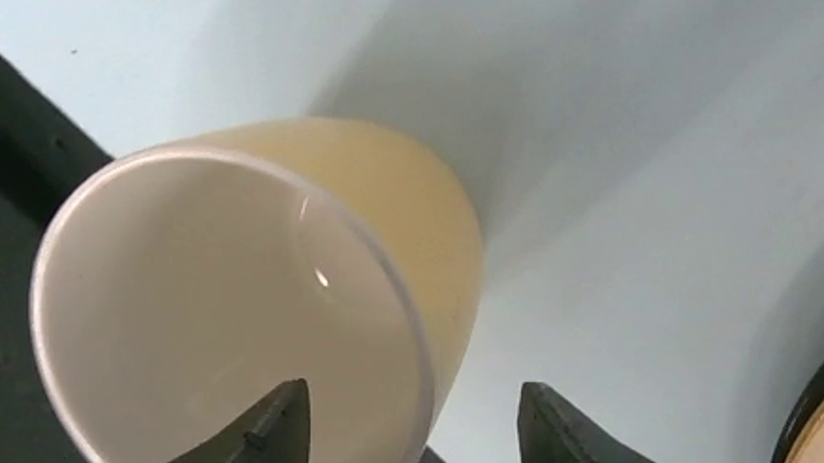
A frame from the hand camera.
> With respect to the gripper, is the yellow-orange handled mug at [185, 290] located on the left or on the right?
left
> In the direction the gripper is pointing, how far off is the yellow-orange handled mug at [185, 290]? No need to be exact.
0.03 m
